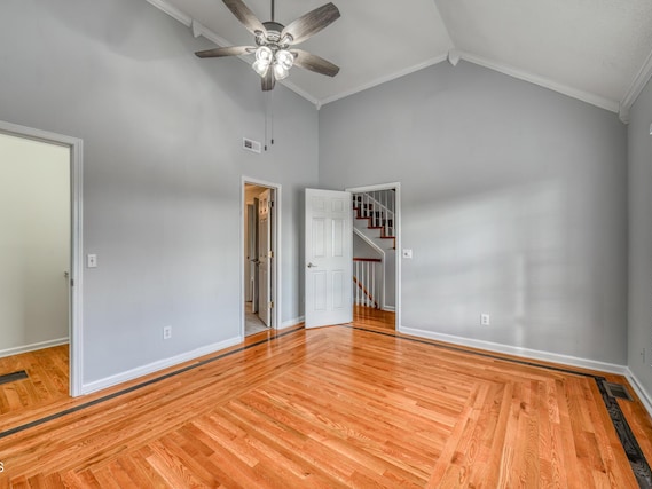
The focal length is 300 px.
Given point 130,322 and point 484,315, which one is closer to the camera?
point 130,322

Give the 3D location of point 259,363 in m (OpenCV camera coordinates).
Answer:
(-0.71, 1.26, 3.09)

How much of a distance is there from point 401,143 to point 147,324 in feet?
12.5

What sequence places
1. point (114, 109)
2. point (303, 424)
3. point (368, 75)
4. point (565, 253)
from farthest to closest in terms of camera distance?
point (368, 75)
point (565, 253)
point (114, 109)
point (303, 424)

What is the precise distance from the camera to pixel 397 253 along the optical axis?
420cm

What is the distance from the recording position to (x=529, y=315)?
3.39 metres

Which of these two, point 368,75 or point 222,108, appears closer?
point 222,108

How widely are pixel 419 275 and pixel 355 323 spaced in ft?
4.36

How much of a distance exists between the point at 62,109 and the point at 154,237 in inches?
48.9

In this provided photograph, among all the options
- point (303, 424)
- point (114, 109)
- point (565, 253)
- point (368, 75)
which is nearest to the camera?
point (303, 424)

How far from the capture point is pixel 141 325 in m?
2.77

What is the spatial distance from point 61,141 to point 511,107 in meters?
4.45

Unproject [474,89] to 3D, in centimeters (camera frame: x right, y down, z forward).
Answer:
(178, -187, 368)

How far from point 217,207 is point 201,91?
4.29 feet

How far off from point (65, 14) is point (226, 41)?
1617 mm

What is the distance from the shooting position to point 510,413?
2.29m

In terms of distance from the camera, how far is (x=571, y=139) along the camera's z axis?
126 inches

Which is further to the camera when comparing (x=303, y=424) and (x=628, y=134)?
(x=628, y=134)

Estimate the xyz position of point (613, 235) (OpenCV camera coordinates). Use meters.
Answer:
(2.77, -0.09, 3.03)

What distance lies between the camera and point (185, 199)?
10.2 ft

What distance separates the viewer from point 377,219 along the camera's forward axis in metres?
5.92

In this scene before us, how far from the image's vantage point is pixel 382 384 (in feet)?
8.89

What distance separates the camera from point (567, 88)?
315cm
